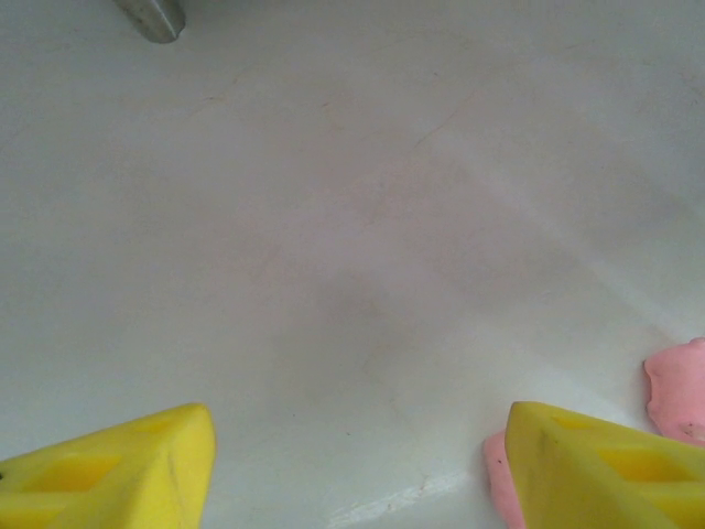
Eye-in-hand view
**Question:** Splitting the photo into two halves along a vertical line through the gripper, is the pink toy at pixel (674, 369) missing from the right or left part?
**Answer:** left

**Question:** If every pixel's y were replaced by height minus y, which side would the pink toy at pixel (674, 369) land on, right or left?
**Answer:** right

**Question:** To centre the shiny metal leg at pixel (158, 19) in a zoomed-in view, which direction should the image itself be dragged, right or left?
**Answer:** right

